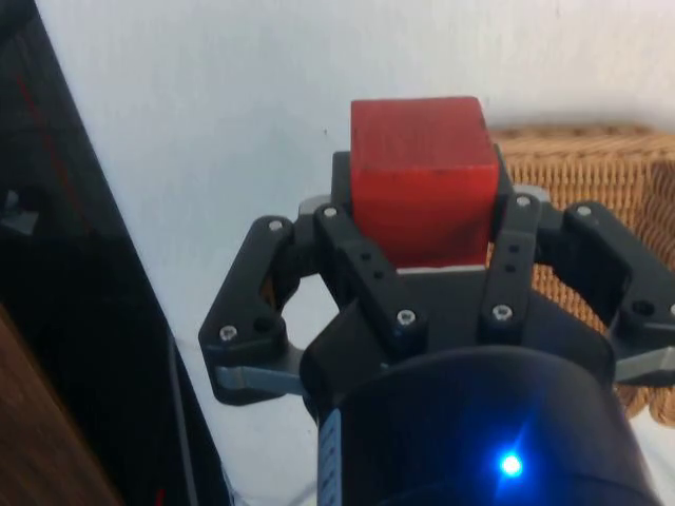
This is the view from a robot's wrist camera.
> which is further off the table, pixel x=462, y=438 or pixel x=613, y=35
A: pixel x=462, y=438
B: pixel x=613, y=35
A
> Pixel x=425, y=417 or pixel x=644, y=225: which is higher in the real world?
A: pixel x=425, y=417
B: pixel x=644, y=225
A
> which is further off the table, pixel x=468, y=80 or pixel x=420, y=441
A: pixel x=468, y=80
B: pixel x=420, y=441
B
